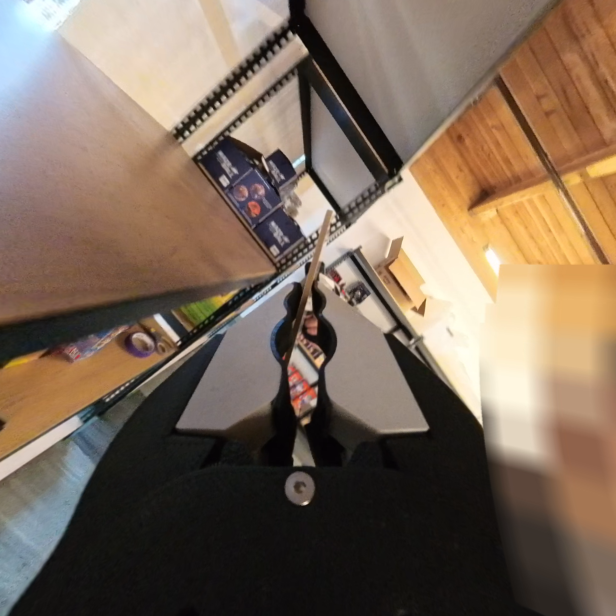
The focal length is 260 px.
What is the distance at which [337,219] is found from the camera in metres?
0.970

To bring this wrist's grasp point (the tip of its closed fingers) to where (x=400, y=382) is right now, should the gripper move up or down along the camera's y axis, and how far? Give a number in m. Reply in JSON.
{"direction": "down", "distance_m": 0.036}

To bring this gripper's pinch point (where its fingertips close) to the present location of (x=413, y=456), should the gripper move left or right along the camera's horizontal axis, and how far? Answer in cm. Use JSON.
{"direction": "right", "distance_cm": 2.5}

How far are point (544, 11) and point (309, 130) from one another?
1.401 metres

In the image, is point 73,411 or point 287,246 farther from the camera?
point 287,246

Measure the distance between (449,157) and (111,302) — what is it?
3823mm

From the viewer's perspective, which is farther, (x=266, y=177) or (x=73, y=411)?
(x=266, y=177)

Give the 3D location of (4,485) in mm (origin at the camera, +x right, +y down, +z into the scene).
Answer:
(-1055, 617, 900)

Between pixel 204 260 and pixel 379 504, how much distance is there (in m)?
0.409

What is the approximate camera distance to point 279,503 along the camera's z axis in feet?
0.157

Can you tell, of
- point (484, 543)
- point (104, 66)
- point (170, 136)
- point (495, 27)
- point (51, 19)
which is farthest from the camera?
point (170, 136)

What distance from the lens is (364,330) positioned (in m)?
0.097

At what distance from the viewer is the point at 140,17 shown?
1.937ft

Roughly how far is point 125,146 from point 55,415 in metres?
0.583

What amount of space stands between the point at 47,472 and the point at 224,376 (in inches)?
59.11

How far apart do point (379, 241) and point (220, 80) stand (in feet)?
8.867

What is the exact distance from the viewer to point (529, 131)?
1.786 meters

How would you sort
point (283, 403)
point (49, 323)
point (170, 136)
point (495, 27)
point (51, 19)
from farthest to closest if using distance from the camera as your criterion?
point (170, 136)
point (51, 19)
point (495, 27)
point (49, 323)
point (283, 403)

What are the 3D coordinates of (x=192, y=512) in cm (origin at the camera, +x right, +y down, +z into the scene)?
(-2.1, 3.7, 4.7)

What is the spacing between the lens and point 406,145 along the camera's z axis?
834mm

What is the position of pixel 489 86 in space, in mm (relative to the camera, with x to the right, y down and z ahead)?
(1288, -1570, 1834)

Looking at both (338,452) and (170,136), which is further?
(170,136)

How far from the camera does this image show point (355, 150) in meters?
1.166

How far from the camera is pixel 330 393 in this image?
7.3 centimetres

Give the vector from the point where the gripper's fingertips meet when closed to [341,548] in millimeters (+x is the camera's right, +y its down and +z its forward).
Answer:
(6, 54, -110)

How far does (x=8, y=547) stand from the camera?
827 millimetres

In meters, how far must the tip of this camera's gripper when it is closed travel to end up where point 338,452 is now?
0.113
